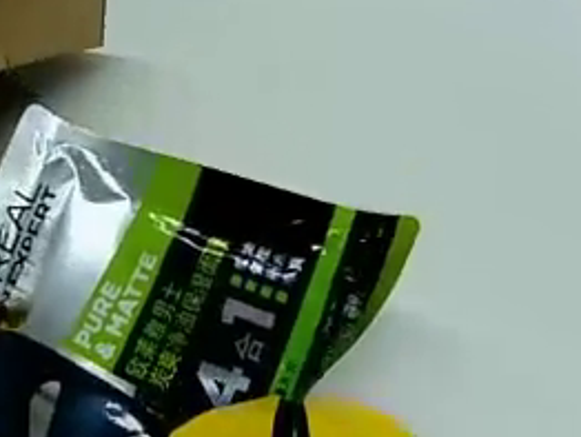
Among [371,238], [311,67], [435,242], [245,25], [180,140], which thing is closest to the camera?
[371,238]

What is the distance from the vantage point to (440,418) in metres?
0.134

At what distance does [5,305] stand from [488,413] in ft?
0.559

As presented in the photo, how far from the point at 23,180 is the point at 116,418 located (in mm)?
95

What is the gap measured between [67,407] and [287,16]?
236 mm

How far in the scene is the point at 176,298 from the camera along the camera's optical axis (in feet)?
0.468

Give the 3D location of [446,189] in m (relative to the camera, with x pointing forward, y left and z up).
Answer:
(0.184, -0.064, 0.011)

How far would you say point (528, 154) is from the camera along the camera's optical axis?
19.1 centimetres

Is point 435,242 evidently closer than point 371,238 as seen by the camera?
No

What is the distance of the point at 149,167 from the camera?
158mm

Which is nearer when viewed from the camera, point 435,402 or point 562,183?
point 435,402

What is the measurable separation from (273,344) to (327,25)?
0.193 meters

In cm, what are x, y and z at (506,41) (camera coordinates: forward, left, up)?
(23.9, -12.7, 10.3)

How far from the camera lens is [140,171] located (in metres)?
0.158

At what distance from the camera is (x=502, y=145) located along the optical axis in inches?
7.67

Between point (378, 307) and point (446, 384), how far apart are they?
4.4 cm

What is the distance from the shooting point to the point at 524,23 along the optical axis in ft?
0.817

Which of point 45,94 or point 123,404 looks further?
point 45,94

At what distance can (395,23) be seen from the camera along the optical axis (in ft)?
0.829

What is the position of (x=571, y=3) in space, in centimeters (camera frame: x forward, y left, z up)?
(26.4, -20.1, 15.1)

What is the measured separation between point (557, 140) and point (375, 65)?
0.100 m

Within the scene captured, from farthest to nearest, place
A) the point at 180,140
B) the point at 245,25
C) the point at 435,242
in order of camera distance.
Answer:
1. the point at 245,25
2. the point at 180,140
3. the point at 435,242

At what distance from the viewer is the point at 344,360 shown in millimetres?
148
